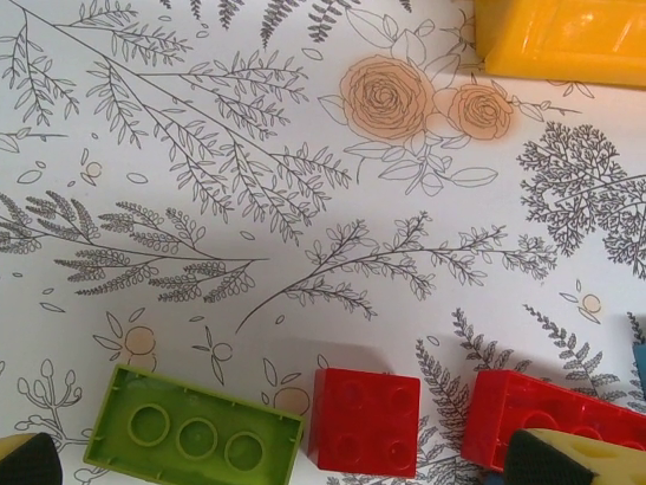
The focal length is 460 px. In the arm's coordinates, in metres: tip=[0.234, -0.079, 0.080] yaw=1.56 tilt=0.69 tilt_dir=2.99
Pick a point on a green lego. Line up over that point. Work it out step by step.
Green lego: at (195, 437)
Where the gripper would land: (259, 430)
Gap right in the image ≈ -0.021 m
Gap up in the image ≈ -0.001 m
Image right, in the arm's axes = (cos(yaw), sin(yaw)) = (cos(1.56), sin(1.56)) = (0.011, 1.000)
Image up, in the arm's axes = (-sin(yaw), cos(yaw)) = (-1.000, 0.011)
Move = gap right × image right + gap up × image up = -0.021 × (0.011, 1.000) + (-0.001) × (-1.000, 0.011) = (0.001, -0.021) m
New position = tip + move = (0.234, -0.079) + (0.001, -0.021) = (0.235, -0.100) m
Length of the move = √(0.001² + (-0.021)²) = 0.021 m
Lined up before moving (within 0.02 m)? 0.021 ≥ 0.02, so no
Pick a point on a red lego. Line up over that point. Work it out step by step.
Red lego: at (365, 421)
Where the gripper would land: (259, 430)
Gap right in the image ≈ 0.033 m
Gap up in the image ≈ 0.002 m
Image right, in the arm's axes = (cos(yaw), sin(yaw)) = (cos(1.56), sin(1.56)) = (0.011, 1.000)
Image up, in the arm's axes = (-sin(yaw), cos(yaw)) = (-1.000, 0.011)
Move = gap right × image right + gap up × image up = 0.033 × (0.011, 1.000) + 0.002 × (-1.000, 0.011) = (-0.002, 0.033) m
New position = tip + move = (0.234, -0.079) + (-0.002, 0.033) = (0.232, -0.046) m
Length of the move = √((-0.002)² + 0.033²) = 0.033 m
Lined up before moving (within 0.02 m)? 0.033 ≥ 0.02, so no
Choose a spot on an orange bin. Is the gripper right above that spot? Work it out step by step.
Orange bin: at (563, 40)
Where the gripper would land: (259, 430)
Gap right in the image ≈ 0.113 m
Gap up in the image ≈ 0.136 m
Image right, in the arm's axes = (cos(yaw), sin(yaw)) = (cos(1.56), sin(1.56)) = (0.011, 1.000)
Image up, in the arm's axes = (-sin(yaw), cos(yaw)) = (-1.000, 0.011)
Move = gap right × image right + gap up × image up = 0.113 × (0.011, 1.000) + 0.136 × (-1.000, 0.011) = (-0.135, 0.114) m
New position = tip + move = (0.234, -0.079) + (-0.135, 0.114) = (0.099, 0.035) m
Length of the move = √((-0.135)² + 0.114²) = 0.177 m
Lined up (within 0.02 m)? 0.177 ≥ 0.02, so no
